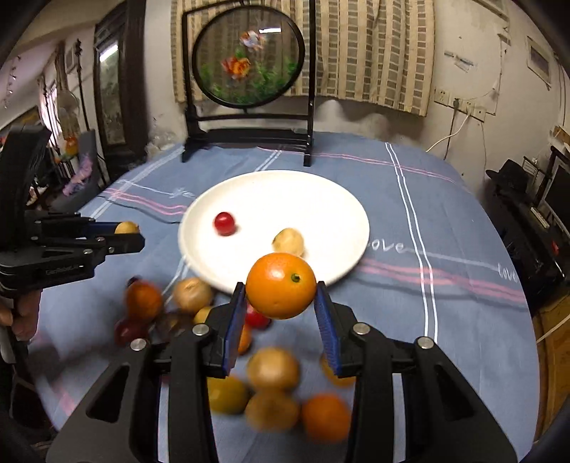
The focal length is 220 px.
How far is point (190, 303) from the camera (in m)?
0.20
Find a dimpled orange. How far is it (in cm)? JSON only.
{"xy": [281, 285], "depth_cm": 10.0}
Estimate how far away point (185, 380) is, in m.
0.05
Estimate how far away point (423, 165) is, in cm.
47.2
